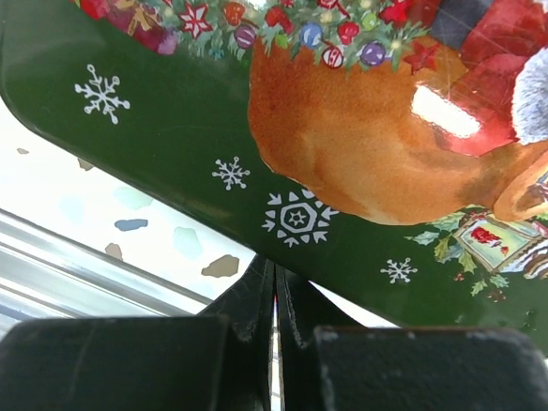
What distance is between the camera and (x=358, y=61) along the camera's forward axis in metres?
0.075

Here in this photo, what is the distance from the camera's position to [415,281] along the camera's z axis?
100 mm

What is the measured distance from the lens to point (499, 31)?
6.8 cm

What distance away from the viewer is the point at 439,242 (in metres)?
0.094

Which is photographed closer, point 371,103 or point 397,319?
point 371,103

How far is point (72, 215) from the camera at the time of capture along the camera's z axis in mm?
169

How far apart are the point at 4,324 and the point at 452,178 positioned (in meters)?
0.238

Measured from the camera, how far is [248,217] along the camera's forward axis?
9.7cm

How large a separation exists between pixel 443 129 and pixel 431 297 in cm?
4.8

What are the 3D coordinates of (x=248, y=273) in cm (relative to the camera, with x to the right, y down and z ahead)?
(-0.8, 2.1, 11.2)

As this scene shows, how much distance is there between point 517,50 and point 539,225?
1.72 inches

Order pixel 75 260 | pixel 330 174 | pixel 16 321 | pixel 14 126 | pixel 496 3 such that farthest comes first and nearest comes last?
pixel 16 321 > pixel 75 260 > pixel 14 126 > pixel 330 174 > pixel 496 3

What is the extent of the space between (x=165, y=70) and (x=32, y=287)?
167 millimetres

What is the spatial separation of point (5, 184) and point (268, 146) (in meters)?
0.142

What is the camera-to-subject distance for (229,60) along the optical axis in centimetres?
7.8

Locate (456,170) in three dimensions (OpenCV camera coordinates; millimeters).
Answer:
(42, -8, 84)

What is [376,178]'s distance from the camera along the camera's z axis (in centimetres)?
8.7

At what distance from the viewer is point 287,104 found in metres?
0.081

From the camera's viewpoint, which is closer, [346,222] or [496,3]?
[496,3]

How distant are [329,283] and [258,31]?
6.7cm

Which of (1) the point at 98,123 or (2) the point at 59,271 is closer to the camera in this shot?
(1) the point at 98,123

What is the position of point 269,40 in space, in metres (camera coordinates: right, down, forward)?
(-0.001, -0.033, 0.075)

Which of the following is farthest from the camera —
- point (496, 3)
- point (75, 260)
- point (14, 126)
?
point (75, 260)
